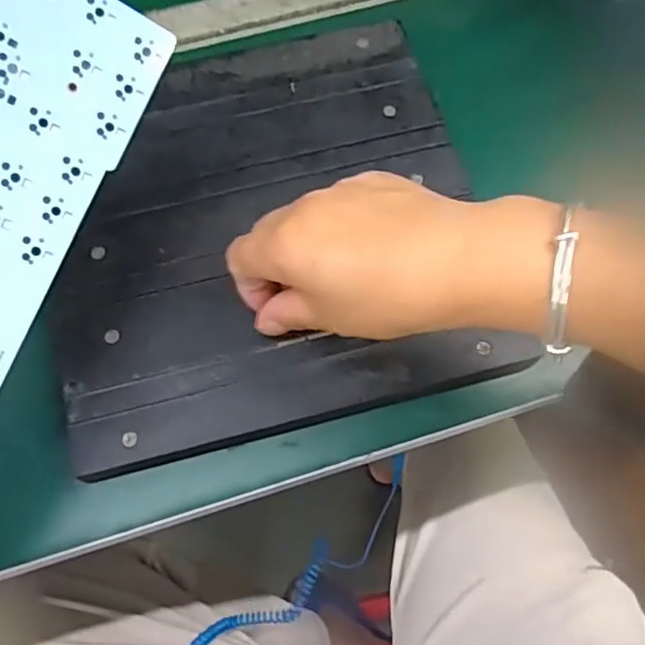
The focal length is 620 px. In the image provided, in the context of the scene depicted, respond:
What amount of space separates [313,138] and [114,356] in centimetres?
17.6

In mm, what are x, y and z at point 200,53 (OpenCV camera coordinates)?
(-82, -180, 425)

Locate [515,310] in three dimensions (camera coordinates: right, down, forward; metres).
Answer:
(0.069, -0.004, 0.226)

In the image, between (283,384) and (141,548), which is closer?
(283,384)

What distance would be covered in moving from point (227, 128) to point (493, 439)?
373 mm

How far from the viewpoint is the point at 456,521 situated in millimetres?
545

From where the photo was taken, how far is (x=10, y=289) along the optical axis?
10.05 inches

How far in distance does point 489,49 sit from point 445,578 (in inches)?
16.43

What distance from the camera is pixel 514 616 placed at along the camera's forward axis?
18.48 inches

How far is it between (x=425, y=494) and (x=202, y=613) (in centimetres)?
23.0

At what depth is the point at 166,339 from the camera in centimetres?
33.5

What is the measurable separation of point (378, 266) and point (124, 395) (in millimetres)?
160

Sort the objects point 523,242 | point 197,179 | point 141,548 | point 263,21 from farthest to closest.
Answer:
1. point 141,548
2. point 263,21
3. point 197,179
4. point 523,242

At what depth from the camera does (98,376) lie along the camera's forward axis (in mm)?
321

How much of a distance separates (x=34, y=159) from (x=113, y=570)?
41.6 cm

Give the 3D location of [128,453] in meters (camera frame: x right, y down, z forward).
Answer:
(-0.098, 0.066, 0.307)

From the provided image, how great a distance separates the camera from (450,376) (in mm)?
325

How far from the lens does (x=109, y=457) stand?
30.6cm

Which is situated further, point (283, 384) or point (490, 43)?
point (490, 43)

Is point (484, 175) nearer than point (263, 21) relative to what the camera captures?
Yes

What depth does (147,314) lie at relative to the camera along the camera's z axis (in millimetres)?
341

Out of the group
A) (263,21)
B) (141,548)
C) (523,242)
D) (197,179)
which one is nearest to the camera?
(523,242)

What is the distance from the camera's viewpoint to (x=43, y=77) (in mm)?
264
